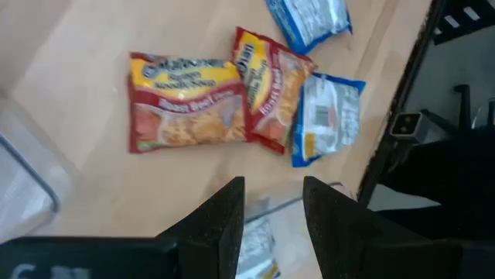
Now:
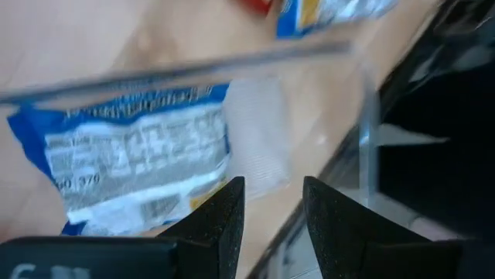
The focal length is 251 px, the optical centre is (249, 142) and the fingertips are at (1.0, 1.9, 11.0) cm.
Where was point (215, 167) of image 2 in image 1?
[269, 255]
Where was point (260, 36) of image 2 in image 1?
[281, 165]
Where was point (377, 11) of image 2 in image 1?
[348, 143]
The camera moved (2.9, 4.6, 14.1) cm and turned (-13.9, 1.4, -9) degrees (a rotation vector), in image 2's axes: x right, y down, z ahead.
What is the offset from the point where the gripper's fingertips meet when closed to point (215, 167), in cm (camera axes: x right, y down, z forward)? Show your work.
Same point in image 1: (269, 255)
Lens distortion: small
With the camera's turn undone = (269, 255) rotated by (13.9, -1.4, 9) degrees = (250, 189)
Disparity in x = 250 - 215 = 35 px
Pixels from centre = 250 - 249 = 1 px
Depth = (focal length · move right - pixels from centre · move ahead) / disparity = (251 · 2.9 - 1 · 14.1) / 35 = (727.9 - 14.1) / 35 = 713.8 / 35 = 20.4 cm
Right of the camera = (x - centre x) · depth / focal length = (215 - 249) · 20.4 / 251 = -2.8 cm
Down from the camera = (y - centre y) · depth / focal length = (167 - 142) · 20.4 / 251 = 2.0 cm
From the fingertips = (right, down, depth) - fingertips = (-2.8, 2.0, 20.4) - (1.0, 1.9, 11.0) = (-3.8, 0.1, 9.4) cm
Between the fingers? no
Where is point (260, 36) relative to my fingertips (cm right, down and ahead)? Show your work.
Same point in image 1: (281, 165)
Lens distortion: small
With the camera's turn undone = (281, 165) rotated by (13.9, -1.4, 9) degrees = (276, 108)
Disparity in y = 108 - 36 = 72 px
Pixels from centre = 108 - 142 = -34 px
Depth = (focal length · move down - pixels from centre · move ahead) / disparity = (251 · 4.6 - (-34) · 14.1) / 72 = (1154.6 - (-479.4)) / 72 = 1634 / 72 = 22.7 cm
Right of the camera = (x - centre x) · depth / focal length = (260 - 249) · 22.7 / 251 = 1.0 cm
Down from the camera = (y - centre y) · depth / focal length = (36 - 142) · 22.7 / 251 = -9.6 cm
From the fingertips = (right, down, depth) - fingertips = (1.0, -9.6, 22.7) - (1.0, 1.9, 11.0) = (0.0, -11.5, 11.7) cm
Between the fingers? no
